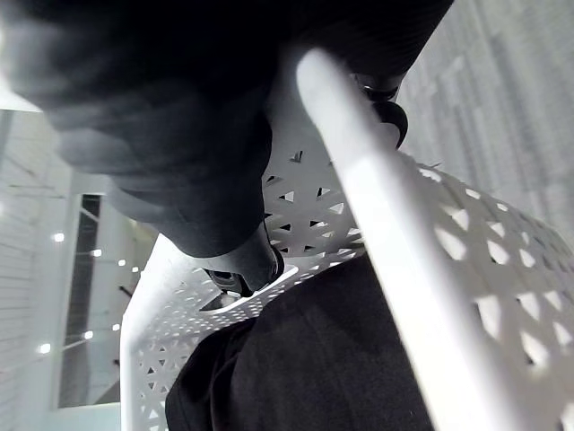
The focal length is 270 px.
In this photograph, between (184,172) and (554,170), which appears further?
(554,170)

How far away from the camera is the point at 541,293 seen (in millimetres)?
69

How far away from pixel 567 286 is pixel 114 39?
13.2 cm

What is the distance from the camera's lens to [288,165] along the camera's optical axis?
8.1 centimetres

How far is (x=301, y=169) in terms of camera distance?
84mm

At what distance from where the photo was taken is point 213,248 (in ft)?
0.251

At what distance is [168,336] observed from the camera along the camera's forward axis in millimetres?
198

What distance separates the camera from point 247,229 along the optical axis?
0.077 metres

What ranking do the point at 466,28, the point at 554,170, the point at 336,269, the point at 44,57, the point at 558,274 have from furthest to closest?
1. the point at 466,28
2. the point at 554,170
3. the point at 336,269
4. the point at 558,274
5. the point at 44,57

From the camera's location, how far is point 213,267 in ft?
0.280

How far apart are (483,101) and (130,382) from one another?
3.149ft

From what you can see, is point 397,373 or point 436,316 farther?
point 397,373

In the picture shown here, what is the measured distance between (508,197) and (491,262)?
811 millimetres

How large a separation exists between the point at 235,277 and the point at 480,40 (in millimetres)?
992

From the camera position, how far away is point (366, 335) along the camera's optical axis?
0.115m

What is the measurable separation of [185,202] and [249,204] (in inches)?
0.67

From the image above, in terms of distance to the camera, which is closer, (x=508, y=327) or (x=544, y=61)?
(x=508, y=327)

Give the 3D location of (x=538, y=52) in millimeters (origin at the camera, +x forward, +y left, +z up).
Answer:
(591, -584, 393)

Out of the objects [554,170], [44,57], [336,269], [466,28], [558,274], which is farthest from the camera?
[466,28]

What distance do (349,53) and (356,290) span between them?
0.307ft

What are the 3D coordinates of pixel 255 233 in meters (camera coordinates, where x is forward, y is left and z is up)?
(0.081, 0.007, -0.002)

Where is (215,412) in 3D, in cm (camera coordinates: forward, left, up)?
(14.9, 3.5, -10.3)

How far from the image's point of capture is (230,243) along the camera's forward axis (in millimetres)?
77
